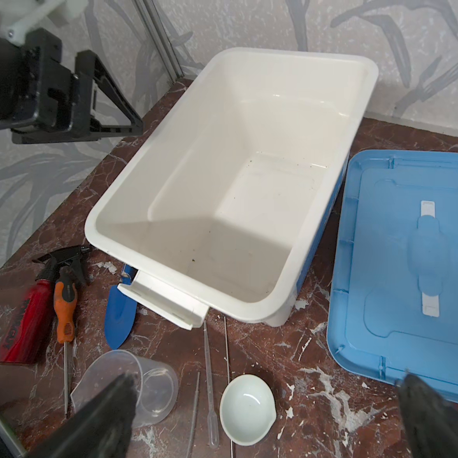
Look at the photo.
[request] In the frame, is the small white round dish at [246, 406] to the right or to the left of the blue lid?
[reply] Left.
[request] Measured from the camera's view, what's the offset of the white bin at [212, 211] from the blue lid at [443, 308] in left/right, up/down and forward/back? (Unit: inches)
[reply] 12.5 in left / 5.0 in up / 5.1 in forward.
[request] Does the blue lid need to move down or up in the image so that it reaches the small white round dish at [246, 406]?
[reply] Down.
